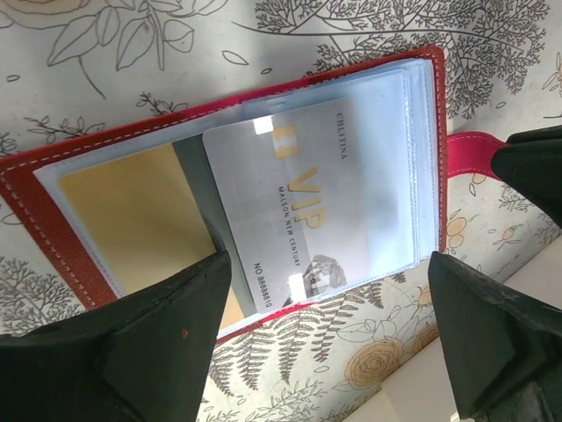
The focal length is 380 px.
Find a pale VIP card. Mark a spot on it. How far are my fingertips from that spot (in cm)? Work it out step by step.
Where the fingertips would meet: at (331, 262), depth ≈ 14.9 cm
Pale VIP card: at (284, 160), depth ≈ 13.9 cm
Forward = object depth - fingertip depth = 13.9 - 14.9 = -1.0 cm
Right of the fingertips ≈ -1.7 cm
Down from the fingertips ≈ -3.9 cm
Distance = sqrt(forward^2 + right^2 + down^2) = sqrt((-1.0)^2 + (-1.7)^2 + (-3.9)^2) = 4.4 cm
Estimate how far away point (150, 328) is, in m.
0.09
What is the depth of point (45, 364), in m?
0.06
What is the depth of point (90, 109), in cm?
11.7
